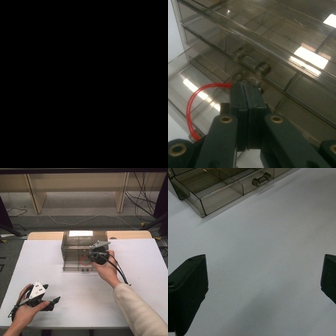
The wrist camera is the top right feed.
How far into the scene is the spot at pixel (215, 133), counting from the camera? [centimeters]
~6.1 cm
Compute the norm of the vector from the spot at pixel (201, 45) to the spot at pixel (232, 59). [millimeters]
~53 mm
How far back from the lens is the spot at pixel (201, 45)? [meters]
~0.183 m
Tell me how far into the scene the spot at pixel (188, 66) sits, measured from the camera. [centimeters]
~22.5 cm
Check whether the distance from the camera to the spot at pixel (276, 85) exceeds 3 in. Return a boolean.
true
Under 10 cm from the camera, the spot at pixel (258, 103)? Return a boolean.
true
